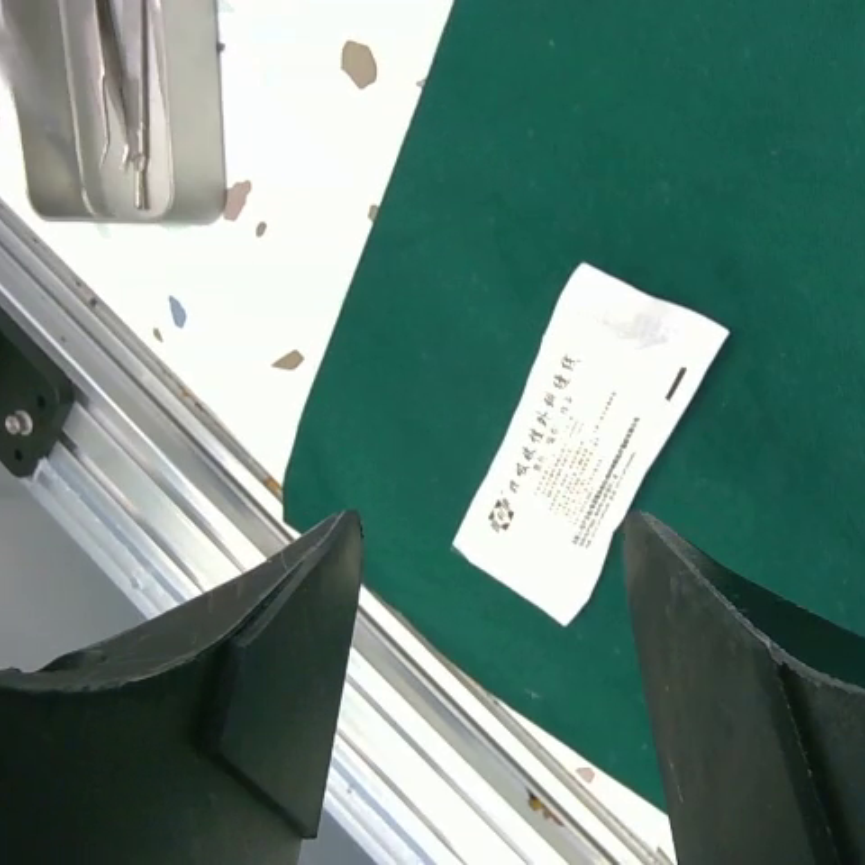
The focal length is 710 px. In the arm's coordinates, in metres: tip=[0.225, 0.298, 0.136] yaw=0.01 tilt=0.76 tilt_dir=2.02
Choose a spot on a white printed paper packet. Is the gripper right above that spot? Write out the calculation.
White printed paper packet: pixel (624, 359)
Where the gripper would land: (618, 432)
Offset right in the image: about 0.001 m
Offset up in the image: about 0.026 m
Image right, in the arm's axes = (cos(yaw), sin(yaw)) = (cos(0.01), sin(0.01)) = (1.000, 0.010)
Image up, in the arm's axes = (-sin(yaw), cos(yaw)) = (-0.010, 1.000)
Move = offset right * image right + offset up * image up = 0.001 * (1.000, 0.010) + 0.026 * (-0.010, 1.000) = (0.001, 0.026) m
New position = tip + move = (0.225, 0.298) + (0.001, 0.026) = (0.226, 0.324) m
Distance to move = sqrt(0.001^2 + 0.026^2) = 0.026 m
Lined up (within 0.02 m)? 0.026 >= 0.02, so no
